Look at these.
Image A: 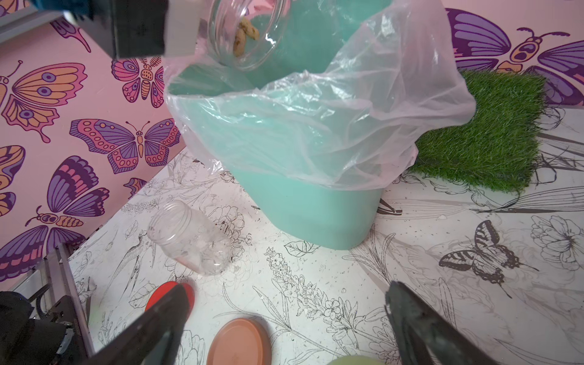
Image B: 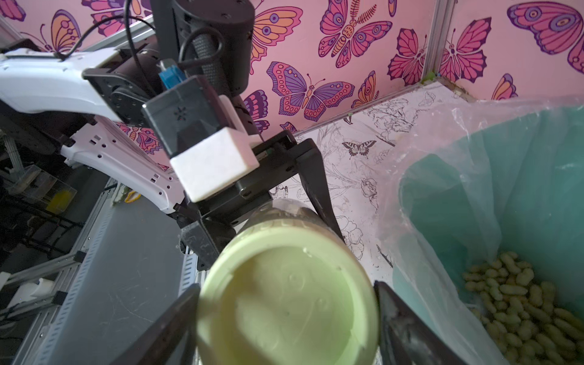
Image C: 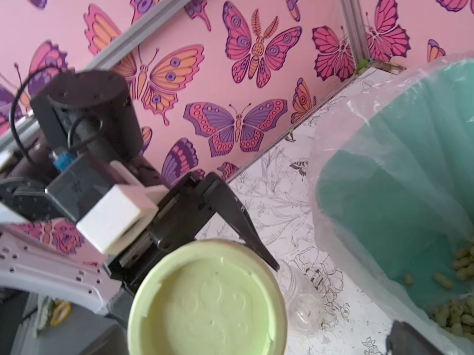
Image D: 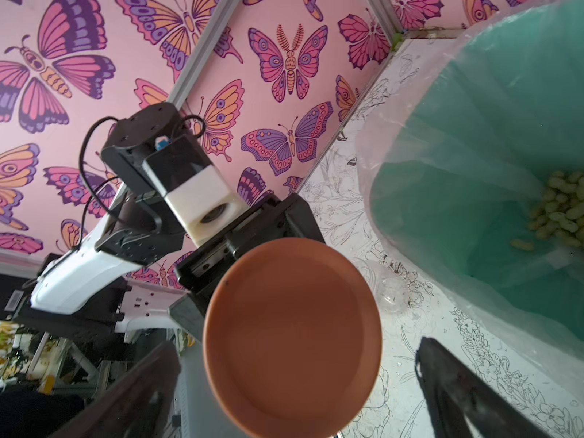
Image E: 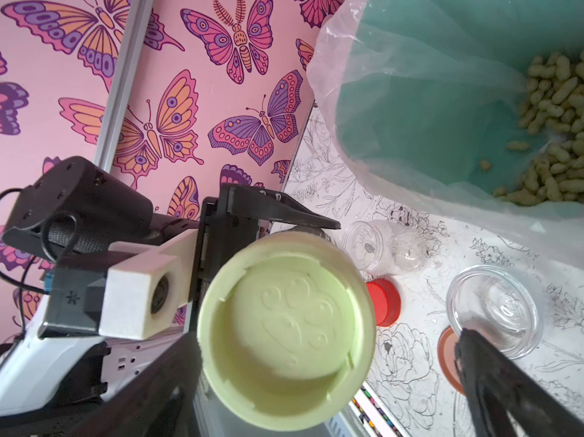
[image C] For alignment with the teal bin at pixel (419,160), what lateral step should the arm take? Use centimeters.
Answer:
17.2 cm right
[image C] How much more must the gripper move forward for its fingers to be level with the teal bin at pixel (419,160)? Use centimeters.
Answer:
around 21.0 cm
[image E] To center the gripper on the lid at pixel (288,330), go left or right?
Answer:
left
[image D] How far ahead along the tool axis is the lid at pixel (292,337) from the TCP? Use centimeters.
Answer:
around 1.2 cm
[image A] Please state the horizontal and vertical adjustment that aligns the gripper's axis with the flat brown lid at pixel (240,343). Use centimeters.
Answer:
6.2 cm left / 21.0 cm down
